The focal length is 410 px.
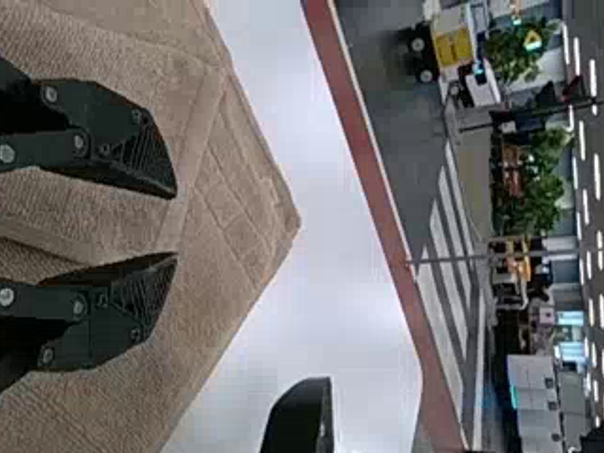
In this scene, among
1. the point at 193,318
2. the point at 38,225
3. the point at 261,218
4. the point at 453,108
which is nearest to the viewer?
the point at 38,225

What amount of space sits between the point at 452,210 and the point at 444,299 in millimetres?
1588

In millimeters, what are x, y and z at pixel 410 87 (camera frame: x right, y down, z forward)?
(1224, -1564, 4546)

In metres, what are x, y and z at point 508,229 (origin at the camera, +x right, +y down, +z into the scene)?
(5.166, 0.069, 10.008)

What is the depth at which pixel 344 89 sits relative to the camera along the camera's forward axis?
9.170 ft

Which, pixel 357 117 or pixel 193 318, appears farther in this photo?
pixel 357 117

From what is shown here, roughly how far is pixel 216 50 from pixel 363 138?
277.8 cm

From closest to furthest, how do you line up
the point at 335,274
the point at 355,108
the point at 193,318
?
the point at 193,318
the point at 335,274
the point at 355,108

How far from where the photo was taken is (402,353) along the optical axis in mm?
652

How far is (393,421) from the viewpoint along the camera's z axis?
0.592 m

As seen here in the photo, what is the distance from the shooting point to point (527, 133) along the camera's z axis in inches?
485.71

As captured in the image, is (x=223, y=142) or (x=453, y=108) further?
(x=453, y=108)

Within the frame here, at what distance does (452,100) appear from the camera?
681.0 centimetres

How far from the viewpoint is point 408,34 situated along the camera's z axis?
15.702 ft

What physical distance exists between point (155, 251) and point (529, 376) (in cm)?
828.3

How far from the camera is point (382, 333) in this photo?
0.586 meters

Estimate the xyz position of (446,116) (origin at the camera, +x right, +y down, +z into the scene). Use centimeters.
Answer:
(228.6, -174.9, 636.9)

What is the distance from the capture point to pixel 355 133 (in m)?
2.885

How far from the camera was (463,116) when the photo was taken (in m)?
6.421

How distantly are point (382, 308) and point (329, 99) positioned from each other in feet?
0.993

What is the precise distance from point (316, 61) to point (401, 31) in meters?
4.543

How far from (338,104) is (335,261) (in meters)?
2.349

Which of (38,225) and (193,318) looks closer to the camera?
(38,225)
